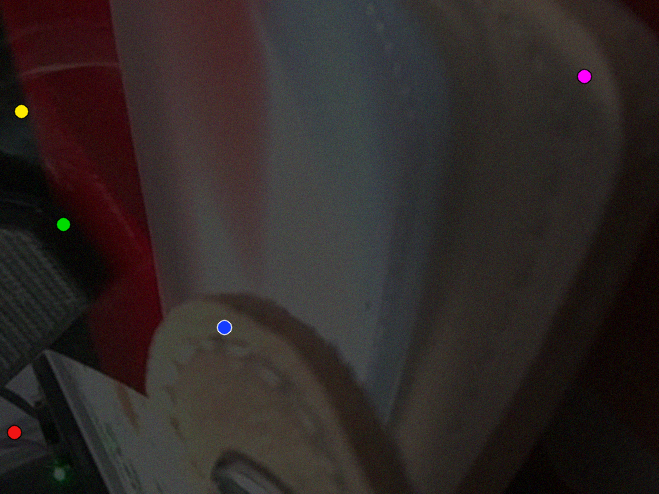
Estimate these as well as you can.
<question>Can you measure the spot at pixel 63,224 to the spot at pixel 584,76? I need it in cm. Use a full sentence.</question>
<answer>Going straight from the spot at pixel 63,224 to the spot at pixel 584,76 covers 7.3 cm.</answer>
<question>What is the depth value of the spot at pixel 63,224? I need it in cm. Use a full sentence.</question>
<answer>From the lens, the spot at pixel 63,224 is about 10.5 cm away.</answer>
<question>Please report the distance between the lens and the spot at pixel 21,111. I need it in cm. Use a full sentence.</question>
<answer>By my estimate, the spot at pixel 21,111 is 10.9 cm from the camera.</answer>
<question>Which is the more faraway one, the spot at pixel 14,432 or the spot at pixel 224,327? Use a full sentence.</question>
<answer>Checking the spot at pixel 14,432 against the spot at pixel 224,327, the farther from the camera turns out to be the spot at pixel 14,432.</answer>
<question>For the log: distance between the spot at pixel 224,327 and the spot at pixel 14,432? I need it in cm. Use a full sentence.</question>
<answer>A string stretched from the spot at pixel 224,327 to the spot at pixel 14,432 would measure 43.0 cm.</answer>
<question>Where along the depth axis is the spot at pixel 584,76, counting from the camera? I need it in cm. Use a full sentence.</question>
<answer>The distance between the lens and the spot at pixel 584,76 is 5.4 cm.</answer>
